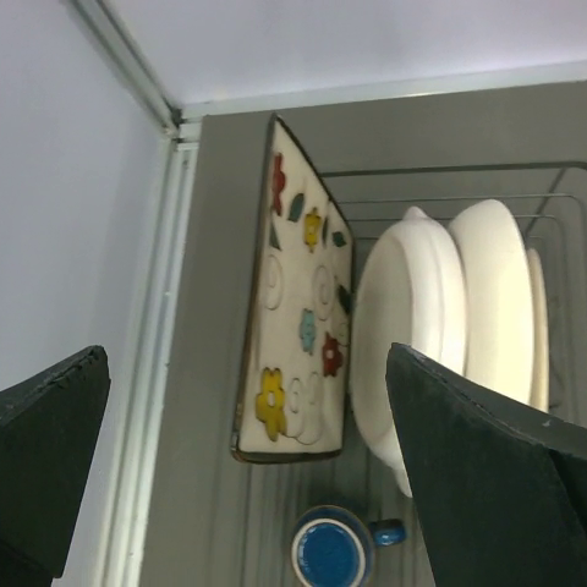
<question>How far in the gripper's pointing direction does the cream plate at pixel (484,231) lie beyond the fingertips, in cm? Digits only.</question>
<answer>13.7</answer>
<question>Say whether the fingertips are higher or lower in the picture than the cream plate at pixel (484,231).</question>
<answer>lower</answer>
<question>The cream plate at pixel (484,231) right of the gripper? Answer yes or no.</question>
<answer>yes</answer>
